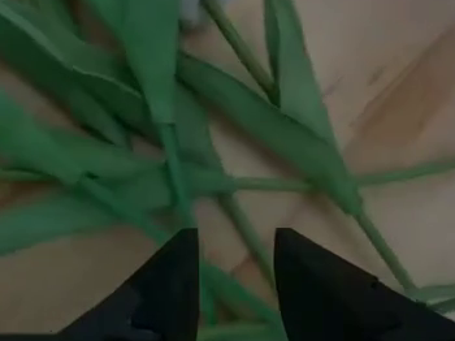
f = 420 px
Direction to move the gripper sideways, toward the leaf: right.
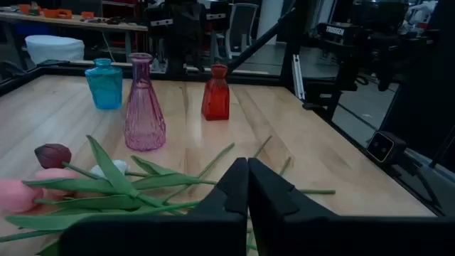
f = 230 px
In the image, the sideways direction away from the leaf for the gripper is right.
